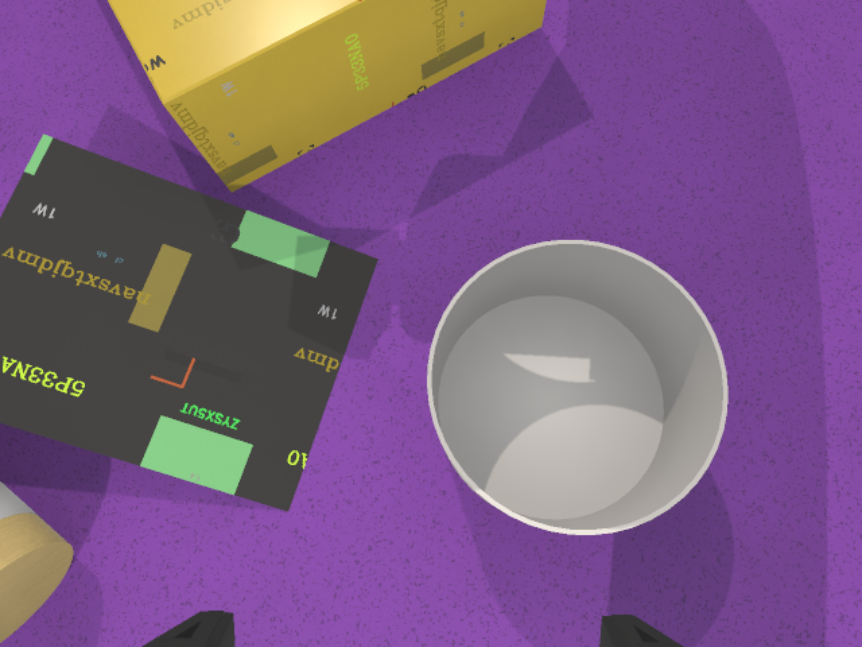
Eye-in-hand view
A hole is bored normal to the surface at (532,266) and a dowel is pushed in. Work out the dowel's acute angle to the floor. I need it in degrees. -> about 0°
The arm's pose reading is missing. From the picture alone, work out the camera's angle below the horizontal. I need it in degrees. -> about 75°
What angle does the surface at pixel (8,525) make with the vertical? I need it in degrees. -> about 21°
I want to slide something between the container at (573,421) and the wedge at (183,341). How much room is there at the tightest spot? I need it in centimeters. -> about 3.7 centimeters
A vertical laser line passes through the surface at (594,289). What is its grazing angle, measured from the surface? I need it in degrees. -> about 0°
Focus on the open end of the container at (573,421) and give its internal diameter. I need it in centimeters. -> about 8.1 centimeters
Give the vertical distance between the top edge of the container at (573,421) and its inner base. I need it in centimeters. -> about 5.2 centimeters
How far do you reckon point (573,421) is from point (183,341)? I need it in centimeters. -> about 14.3 centimeters
